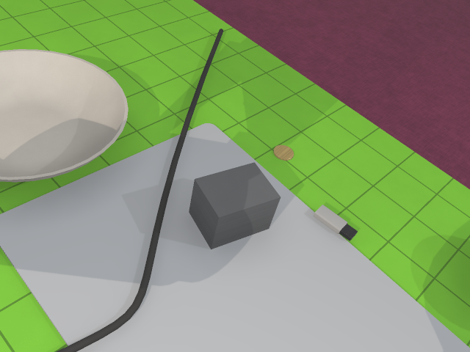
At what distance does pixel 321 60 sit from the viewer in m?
1.89

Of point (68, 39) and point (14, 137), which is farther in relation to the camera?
point (68, 39)

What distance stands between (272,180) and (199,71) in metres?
0.19

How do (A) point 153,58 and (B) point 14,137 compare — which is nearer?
(B) point 14,137

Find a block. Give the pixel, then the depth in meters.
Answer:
[233, 204], 0.381 meters

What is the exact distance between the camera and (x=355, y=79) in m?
1.83

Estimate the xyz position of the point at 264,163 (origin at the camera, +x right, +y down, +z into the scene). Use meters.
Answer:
(0.030, -0.013, 0.489)

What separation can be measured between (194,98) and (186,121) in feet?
0.13

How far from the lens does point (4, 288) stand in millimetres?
348

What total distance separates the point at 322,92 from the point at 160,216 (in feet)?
0.95

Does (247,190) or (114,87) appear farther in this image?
(114,87)

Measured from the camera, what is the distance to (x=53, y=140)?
1.485ft

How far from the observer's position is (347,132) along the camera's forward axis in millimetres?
549

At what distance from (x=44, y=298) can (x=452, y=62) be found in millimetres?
2113

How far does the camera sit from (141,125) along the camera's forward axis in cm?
49.5

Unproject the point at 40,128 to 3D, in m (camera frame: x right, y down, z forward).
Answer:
(-0.188, -0.046, 0.460)

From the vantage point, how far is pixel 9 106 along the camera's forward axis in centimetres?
47.3

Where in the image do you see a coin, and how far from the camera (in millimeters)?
(283, 152), 502 millimeters

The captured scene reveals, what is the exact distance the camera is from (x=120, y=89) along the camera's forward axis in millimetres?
470
